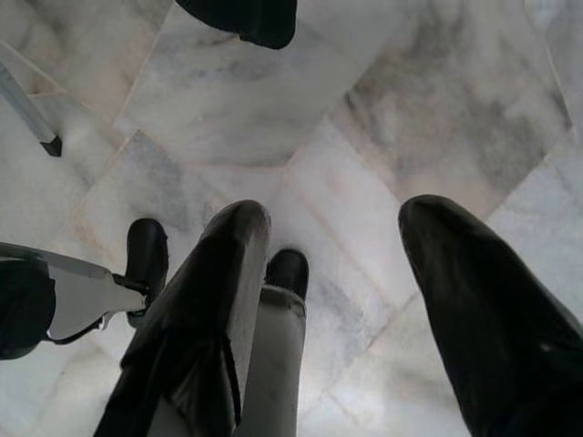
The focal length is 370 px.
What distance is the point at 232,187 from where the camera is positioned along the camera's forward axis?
630 millimetres

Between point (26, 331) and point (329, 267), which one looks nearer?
point (26, 331)

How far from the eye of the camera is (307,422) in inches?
25.00

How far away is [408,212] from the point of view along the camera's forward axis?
0.098 meters

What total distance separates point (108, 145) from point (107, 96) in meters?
0.083

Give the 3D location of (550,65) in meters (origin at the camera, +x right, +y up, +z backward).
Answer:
(0.419, 0.236, -0.590)

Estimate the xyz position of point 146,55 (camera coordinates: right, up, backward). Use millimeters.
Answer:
(-246, 267, -630)

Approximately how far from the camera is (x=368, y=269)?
2.027 feet

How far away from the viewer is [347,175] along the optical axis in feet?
2.022

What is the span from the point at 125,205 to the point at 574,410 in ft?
2.205

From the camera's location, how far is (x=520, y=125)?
59.7cm

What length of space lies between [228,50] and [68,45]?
28.0 centimetres

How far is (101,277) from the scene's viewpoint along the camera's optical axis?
0.425m

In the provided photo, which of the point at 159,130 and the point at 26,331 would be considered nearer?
the point at 26,331

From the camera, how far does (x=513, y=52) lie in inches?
23.33

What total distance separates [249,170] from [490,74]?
42.5 centimetres

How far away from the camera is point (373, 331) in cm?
62.1

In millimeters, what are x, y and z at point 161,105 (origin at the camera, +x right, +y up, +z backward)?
(-220, 183, -632)

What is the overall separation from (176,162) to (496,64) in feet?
1.815

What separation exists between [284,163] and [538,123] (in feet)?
1.375
